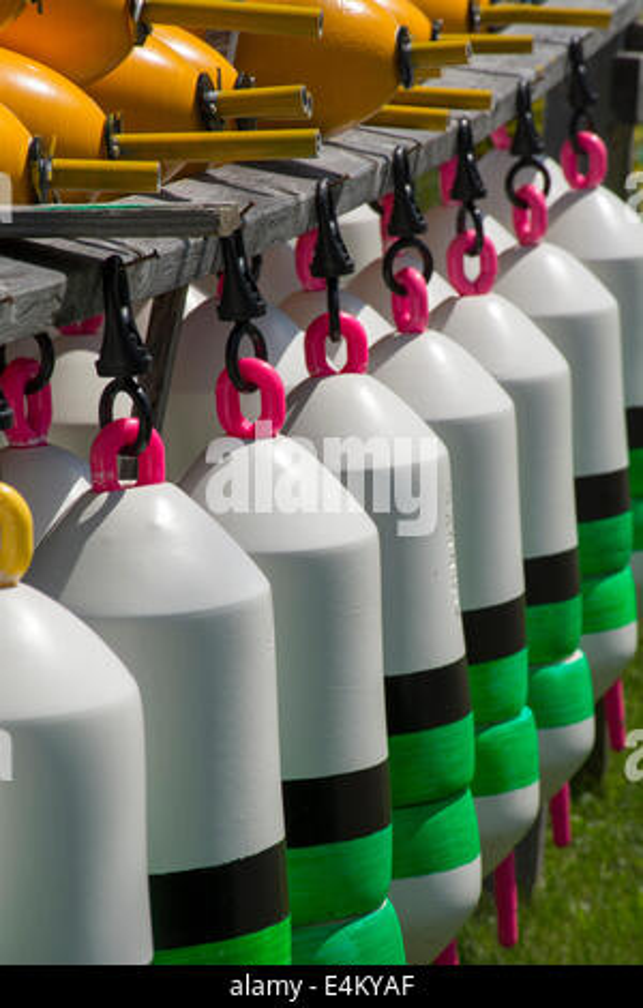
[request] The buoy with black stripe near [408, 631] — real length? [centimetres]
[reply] The longest visible dimension of the buoy with black stripe near [408, 631] is 50 cm.
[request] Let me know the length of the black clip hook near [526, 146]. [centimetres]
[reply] The longest measurement of the black clip hook near [526, 146] is around 13 cm.
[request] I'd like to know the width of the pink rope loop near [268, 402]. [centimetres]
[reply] Edge to edge, the pink rope loop near [268, 402] spans 5 cm.
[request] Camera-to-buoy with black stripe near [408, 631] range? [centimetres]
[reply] The buoy with black stripe near [408, 631] is at a depth of 241 cm.
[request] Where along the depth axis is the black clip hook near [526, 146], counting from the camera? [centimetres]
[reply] The distance between the lens and the black clip hook near [526, 146] is 301 cm.
